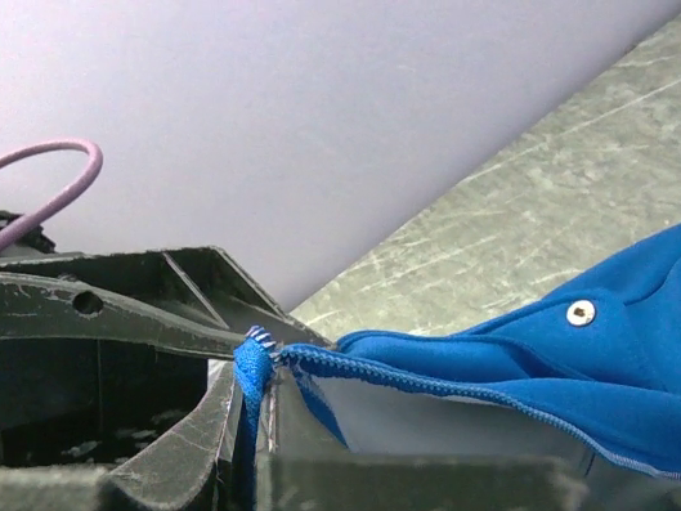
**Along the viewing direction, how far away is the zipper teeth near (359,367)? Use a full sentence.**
The picture puts the zipper teeth near (359,367) at a depth of 0.175 m.

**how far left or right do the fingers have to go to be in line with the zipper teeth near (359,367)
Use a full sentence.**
For the fingers to line up with the zipper teeth near (359,367), the hand should shift 0.029 m to the right.

